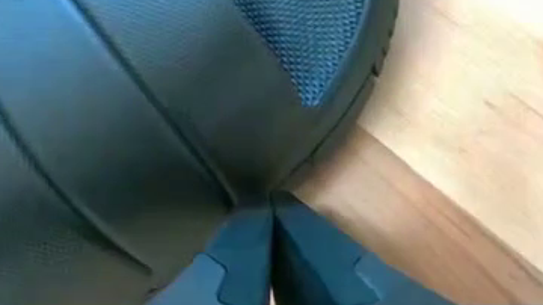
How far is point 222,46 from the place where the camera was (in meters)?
0.105

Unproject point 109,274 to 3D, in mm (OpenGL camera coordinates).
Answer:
(-39, -29, -117)

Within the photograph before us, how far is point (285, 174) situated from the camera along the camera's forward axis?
0.120 m

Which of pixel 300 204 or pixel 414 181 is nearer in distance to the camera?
pixel 300 204

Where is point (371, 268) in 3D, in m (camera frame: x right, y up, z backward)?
(0.014, -0.016, -0.073)

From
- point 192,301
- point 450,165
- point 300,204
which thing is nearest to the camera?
point 192,301

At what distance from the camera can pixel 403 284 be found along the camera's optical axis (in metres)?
0.068

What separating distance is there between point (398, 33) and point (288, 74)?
3.4 centimetres

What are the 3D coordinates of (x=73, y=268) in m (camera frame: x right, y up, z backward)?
(-0.047, -0.027, -0.113)

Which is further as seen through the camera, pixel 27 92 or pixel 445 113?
pixel 445 113

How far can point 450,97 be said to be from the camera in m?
0.121

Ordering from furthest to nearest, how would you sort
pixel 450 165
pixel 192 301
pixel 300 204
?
pixel 450 165, pixel 300 204, pixel 192 301

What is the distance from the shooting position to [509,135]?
0.115m

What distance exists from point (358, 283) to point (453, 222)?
56 millimetres

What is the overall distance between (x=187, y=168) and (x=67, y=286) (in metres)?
0.043

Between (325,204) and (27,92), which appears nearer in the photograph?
(27,92)

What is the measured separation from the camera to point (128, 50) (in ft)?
0.327

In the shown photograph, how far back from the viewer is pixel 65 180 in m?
0.101

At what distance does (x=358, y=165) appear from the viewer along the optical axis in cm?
12.4

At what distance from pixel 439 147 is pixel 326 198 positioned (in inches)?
1.16

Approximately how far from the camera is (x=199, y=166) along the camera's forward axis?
0.355 feet

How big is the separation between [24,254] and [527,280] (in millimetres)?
110

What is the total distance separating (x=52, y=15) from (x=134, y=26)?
0.019m
